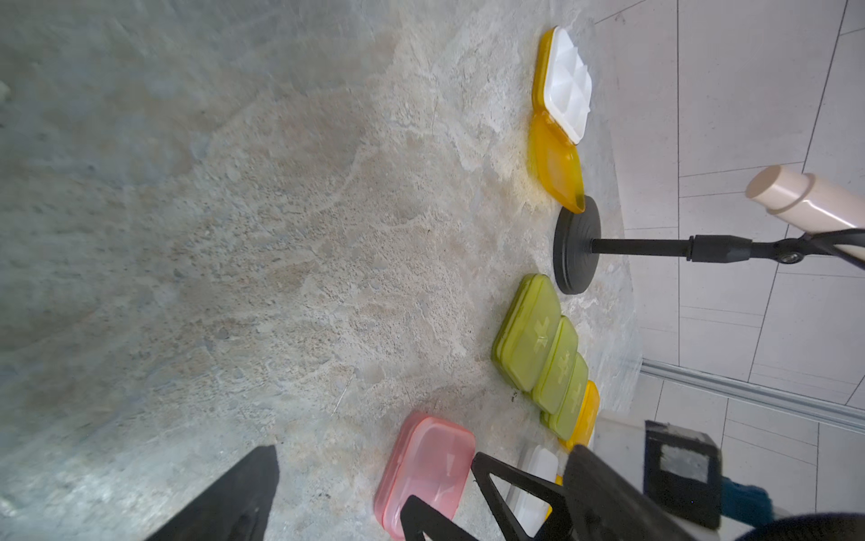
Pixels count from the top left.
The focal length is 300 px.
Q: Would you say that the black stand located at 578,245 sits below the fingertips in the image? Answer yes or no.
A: No.
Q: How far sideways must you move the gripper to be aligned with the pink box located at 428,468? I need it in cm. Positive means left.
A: -0.6
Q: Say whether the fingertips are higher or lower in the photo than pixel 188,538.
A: Higher.
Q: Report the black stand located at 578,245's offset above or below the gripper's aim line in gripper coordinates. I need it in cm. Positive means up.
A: -3.0
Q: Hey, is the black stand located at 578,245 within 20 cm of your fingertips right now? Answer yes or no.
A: No.
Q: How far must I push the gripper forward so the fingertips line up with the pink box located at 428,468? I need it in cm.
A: 7.2
